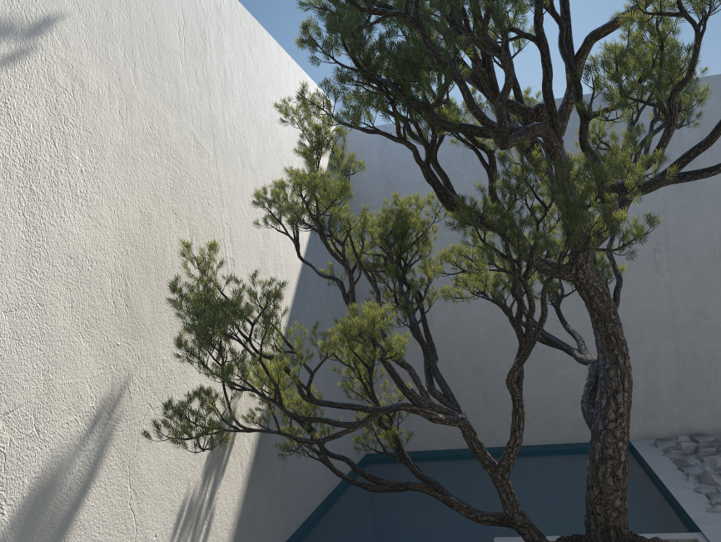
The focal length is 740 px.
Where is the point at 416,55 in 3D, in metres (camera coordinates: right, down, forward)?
(0.19, -0.71, 2.53)

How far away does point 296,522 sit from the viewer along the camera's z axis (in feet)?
13.7

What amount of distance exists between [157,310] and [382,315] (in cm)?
89

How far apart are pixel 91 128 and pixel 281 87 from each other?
248 centimetres

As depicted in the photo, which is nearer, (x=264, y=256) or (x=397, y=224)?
(x=397, y=224)

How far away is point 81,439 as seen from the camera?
223 cm

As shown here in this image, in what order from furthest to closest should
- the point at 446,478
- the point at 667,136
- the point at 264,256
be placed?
the point at 446,478
the point at 264,256
the point at 667,136

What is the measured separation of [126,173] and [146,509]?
4.00ft

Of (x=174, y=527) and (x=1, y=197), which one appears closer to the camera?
(x=1, y=197)

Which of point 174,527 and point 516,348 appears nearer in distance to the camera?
point 174,527

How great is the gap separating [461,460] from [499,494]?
110 inches

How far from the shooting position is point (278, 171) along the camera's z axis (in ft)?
15.1

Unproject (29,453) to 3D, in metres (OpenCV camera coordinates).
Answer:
(-0.92, 0.50, 1.99)

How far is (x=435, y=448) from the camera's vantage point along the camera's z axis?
6.11 m

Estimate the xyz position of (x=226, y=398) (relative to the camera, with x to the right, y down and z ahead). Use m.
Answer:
(-0.46, 0.43, 2.49)

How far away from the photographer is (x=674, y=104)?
7.36 feet

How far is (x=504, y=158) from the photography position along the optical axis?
9.02ft

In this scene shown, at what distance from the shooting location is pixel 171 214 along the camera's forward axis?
10.0 ft

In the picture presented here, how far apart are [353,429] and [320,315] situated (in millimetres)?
2477

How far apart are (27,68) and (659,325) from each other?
4.99 metres

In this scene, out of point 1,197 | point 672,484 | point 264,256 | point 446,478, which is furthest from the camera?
point 446,478

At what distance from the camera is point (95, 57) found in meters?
2.62

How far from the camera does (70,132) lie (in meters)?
2.40
